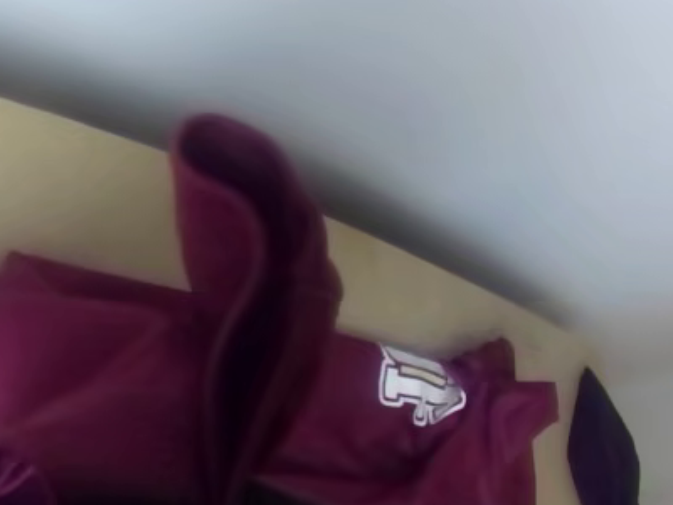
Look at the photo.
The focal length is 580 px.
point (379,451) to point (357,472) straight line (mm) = 25
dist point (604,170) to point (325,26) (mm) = 368
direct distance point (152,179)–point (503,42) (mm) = 286
